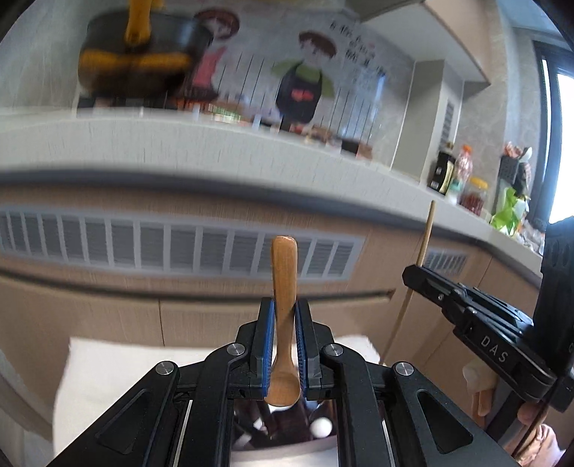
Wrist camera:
the surface at (310, 386)-to-surface at (248, 82) depth gap: 23 inches
the white-clothed tabletop near (105, 368)-to-surface at (184, 56) depth gap: 4 inches
the surface at (194, 238)-to-surface at (391, 235) depth gap: 4 inches
